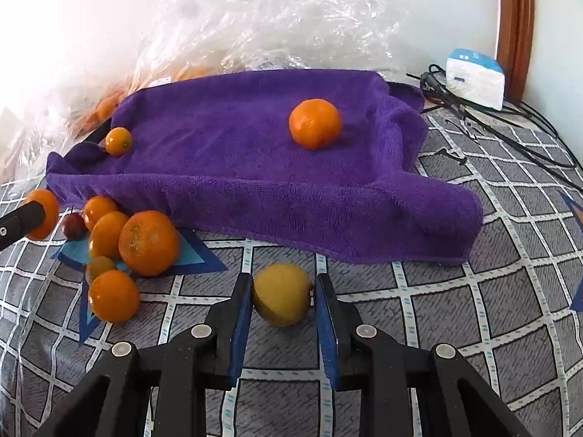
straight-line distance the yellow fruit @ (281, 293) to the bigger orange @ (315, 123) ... 135 mm.
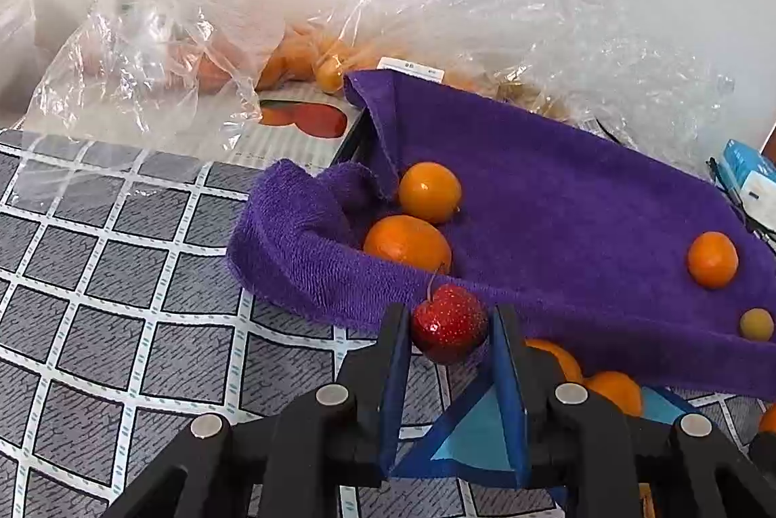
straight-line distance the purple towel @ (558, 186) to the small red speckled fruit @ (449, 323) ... 226 mm.
